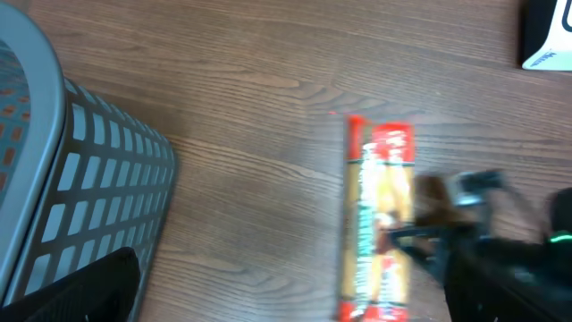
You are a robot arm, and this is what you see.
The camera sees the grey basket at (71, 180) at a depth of 20.5 centimetres.
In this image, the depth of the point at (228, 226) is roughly 42.9 centimetres.
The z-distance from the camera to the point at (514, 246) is 28.9 centimetres.
